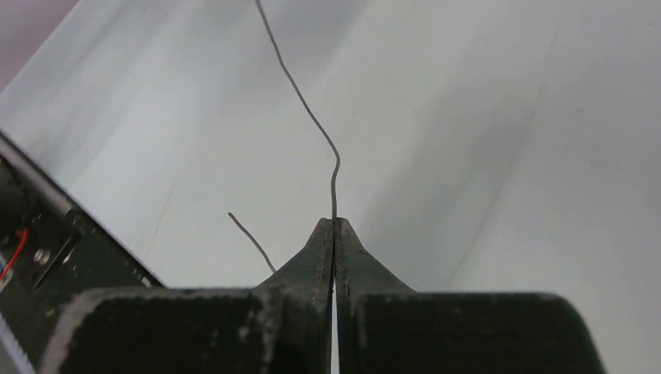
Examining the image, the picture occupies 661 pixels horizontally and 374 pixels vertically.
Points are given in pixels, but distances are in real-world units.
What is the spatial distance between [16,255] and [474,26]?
1.604 feet

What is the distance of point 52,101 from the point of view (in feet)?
1.584

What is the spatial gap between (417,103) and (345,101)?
0.204 feet

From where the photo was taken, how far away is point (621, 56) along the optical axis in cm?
24.6

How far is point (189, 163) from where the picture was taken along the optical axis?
1.153 ft

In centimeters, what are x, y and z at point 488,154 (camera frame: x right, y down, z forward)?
(11.1, -2.3, 25.4)

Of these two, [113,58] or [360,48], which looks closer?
[360,48]

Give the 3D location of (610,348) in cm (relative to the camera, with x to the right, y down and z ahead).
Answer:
(15.0, 8.6, 19.1)

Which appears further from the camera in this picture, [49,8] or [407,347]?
[49,8]

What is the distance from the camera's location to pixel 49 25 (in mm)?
607

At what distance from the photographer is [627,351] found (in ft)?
0.615

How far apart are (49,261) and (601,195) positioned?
46.7 cm

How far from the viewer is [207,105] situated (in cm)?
37.3

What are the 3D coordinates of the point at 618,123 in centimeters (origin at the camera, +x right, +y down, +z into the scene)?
(18.7, -4.1, 23.1)

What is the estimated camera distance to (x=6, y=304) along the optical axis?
1.183ft

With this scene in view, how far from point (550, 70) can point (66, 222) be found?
0.460 metres

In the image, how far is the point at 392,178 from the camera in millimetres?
272

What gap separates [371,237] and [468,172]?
8.2 centimetres

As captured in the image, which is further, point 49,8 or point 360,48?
point 49,8

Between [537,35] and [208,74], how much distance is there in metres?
0.312

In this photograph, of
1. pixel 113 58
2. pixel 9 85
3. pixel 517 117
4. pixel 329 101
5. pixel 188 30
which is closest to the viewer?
pixel 517 117

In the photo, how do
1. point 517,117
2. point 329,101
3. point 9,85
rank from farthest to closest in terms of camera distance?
point 9,85 > point 329,101 > point 517,117

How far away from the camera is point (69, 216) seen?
1.242ft
